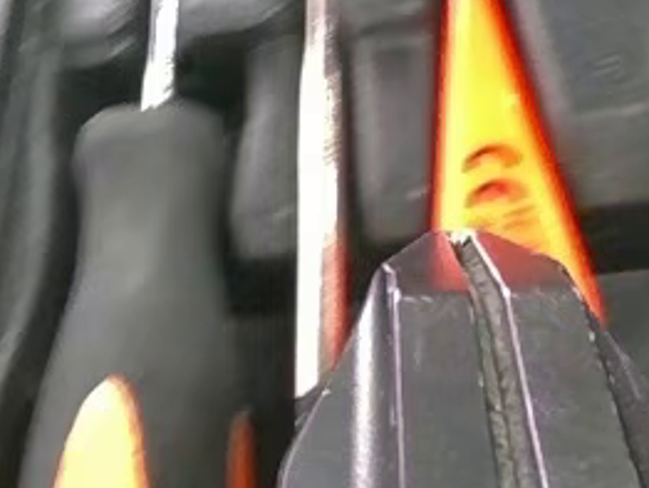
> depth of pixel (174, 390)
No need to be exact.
102 millimeters
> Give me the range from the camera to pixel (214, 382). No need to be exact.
105 millimeters
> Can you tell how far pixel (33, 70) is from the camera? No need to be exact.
131 millimeters
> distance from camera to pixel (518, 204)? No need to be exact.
107 millimeters
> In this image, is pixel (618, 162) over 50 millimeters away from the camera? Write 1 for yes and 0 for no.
1
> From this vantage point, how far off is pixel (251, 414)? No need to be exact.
109 millimeters
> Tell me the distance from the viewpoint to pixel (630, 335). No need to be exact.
112 millimeters
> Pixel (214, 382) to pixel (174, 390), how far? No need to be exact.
5 millimeters
